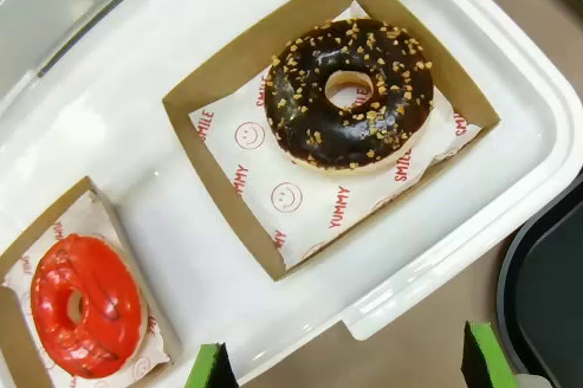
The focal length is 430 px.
1. If the small brown cardboard tray located at (33, 385) were pushed a little toward the left edge of the frame, would it get farther from the centre?
Yes
2. Starting your eye at the red donut located at (86, 302) in the image and moving it to the brown donut located at (328, 136), does your gaze move left or right?
Right
3. Sweeping your eyes across this photo in one direction, from which side, left or right, should you start so that the brown donut located at (328, 136) is seen before the red donut located at (86, 302)?
Right
